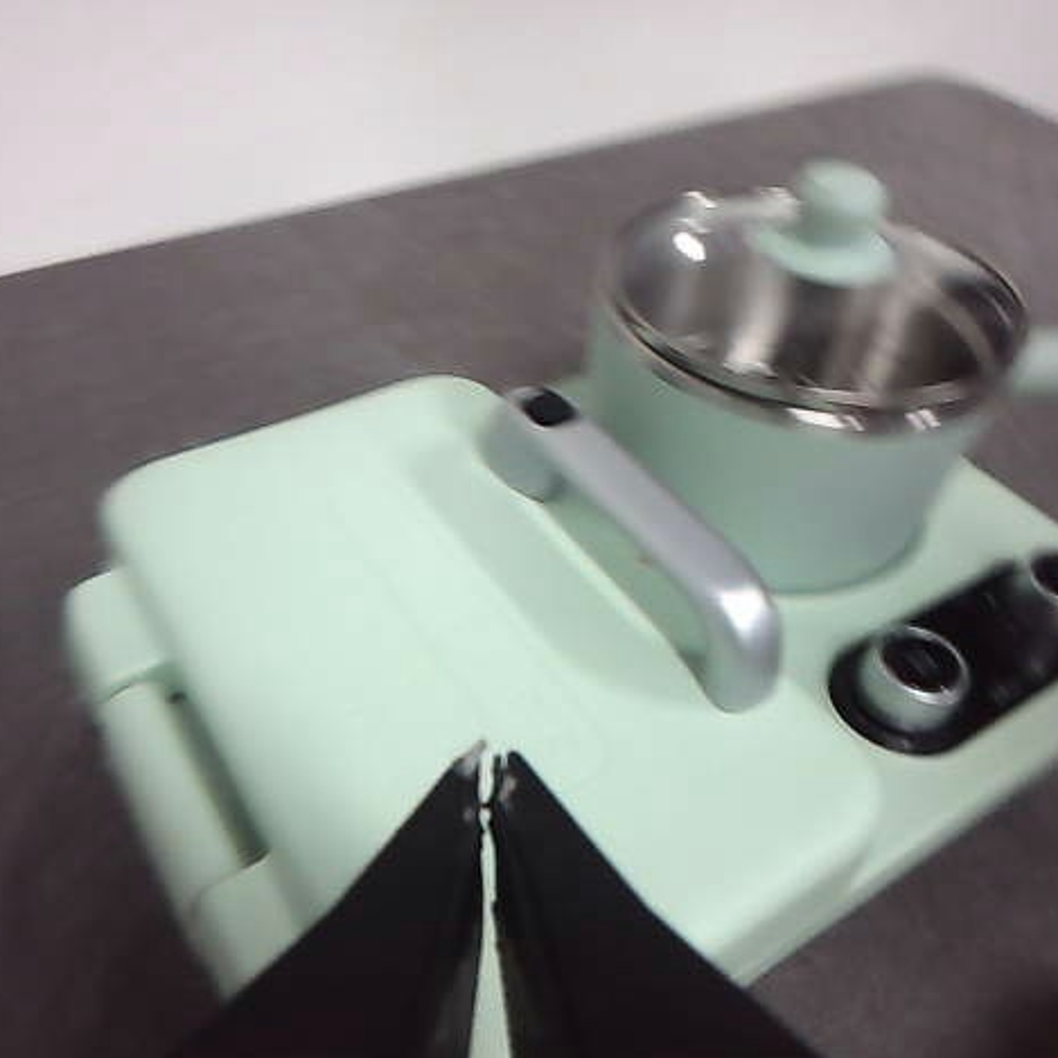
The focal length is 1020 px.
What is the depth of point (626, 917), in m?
0.08
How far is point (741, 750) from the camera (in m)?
0.30
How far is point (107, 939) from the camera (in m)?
0.34
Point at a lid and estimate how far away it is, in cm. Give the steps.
Position in the image: (783, 298)
Edges: (616, 241), (1023, 335)
Span in the image = sqrt((1023 - 616)**2 + (335 - 241)**2) = 418 px
Physical span ~ 15.5 cm
Distance = focal length * physical span / span in the image = 1020 * 15.5 / 418 = 37.8 cm
